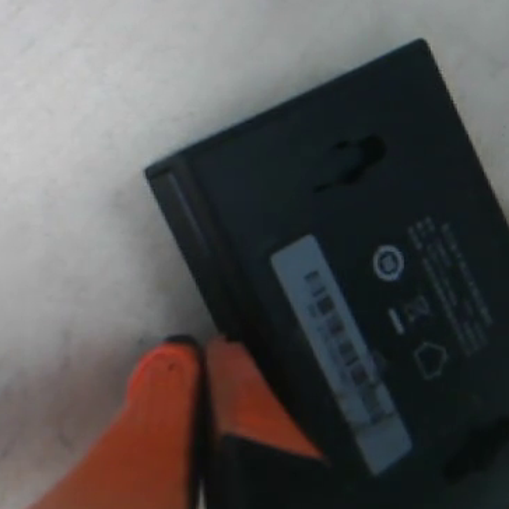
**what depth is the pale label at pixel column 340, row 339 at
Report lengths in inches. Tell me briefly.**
Measured from the camera, the pale label at pixel column 340, row 339 is 4 in away.

